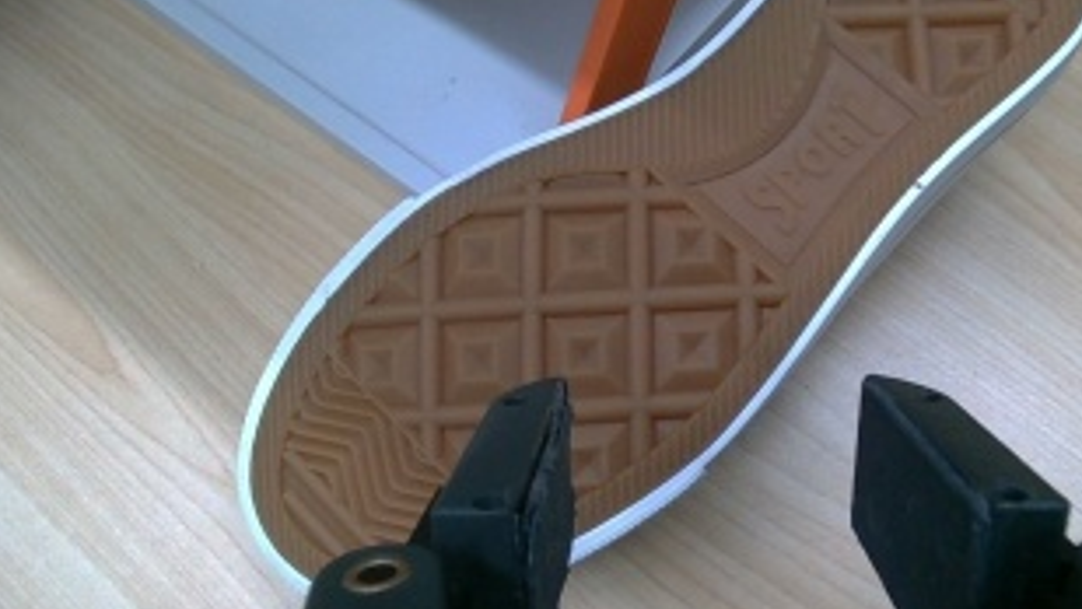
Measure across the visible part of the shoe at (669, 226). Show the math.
Physical size ~ 7.4 cm
Edges: (597, 114), (773, 388)
Size in pixels = sqrt((773 - 597)**2 + (388 - 114)**2) = 326 px
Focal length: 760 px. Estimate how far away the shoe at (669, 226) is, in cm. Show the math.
Depth = focal length * physical size / size in pixels = 760 * 7.4 / 326 = 17.3 cm
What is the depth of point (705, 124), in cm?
17.6
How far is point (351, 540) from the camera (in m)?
0.175
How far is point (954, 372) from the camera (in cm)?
22.3
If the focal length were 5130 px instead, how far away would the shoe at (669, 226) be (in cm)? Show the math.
Depth = focal length * physical size / size in pixels = 5130 * 7.4 / 326 = 116.4 cm
